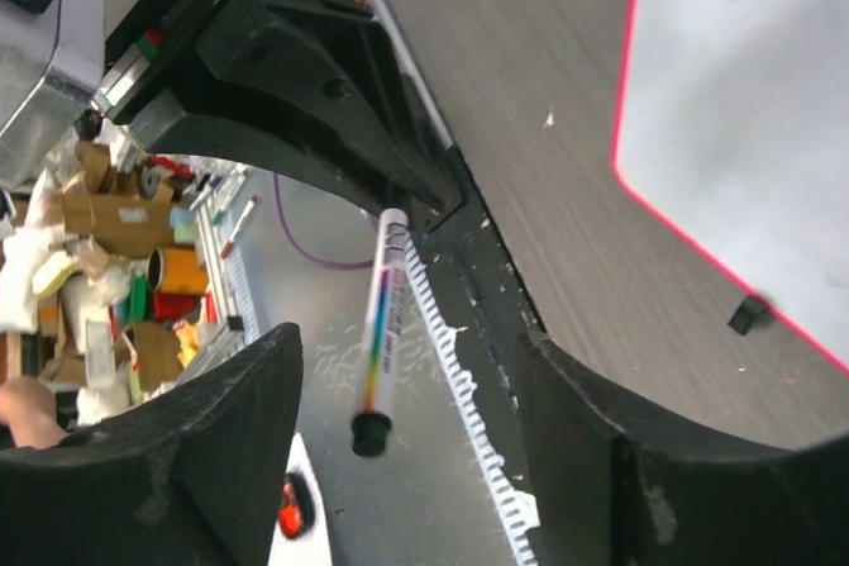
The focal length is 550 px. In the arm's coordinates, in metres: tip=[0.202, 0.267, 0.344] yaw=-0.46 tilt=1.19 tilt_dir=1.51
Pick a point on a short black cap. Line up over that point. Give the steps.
Short black cap: pixel (371, 426)
Where the gripper would land: (740, 346)
Error right in the image ~ 0.001 m
Error up in the image ~ -0.023 m
Image right, in the arm's axes = (cos(yaw), sin(yaw)) = (cos(-0.46), sin(-0.46)) = (0.896, -0.444)
Image up, in the arm's axes = (-sin(yaw), cos(yaw)) = (0.444, 0.896)
Move = error right * image right + error up * image up = 0.001 * (0.896, -0.444) + (-0.023) * (0.444, 0.896) = (-0.009, -0.021) m
Goal = tip + move = (0.202, 0.267) + (-0.009, -0.021) = (0.193, 0.246) m
Length of the move = sqrt((-0.009)**2 + (-0.021)**2) = 0.023 m
Lined up already (within 0.02 m)? 0.023 >= 0.02, so no
